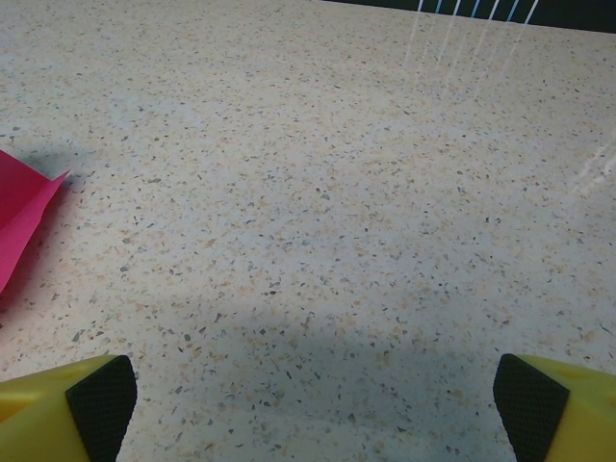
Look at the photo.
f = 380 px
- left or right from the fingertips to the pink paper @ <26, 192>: left
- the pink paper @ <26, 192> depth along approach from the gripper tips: 122 mm
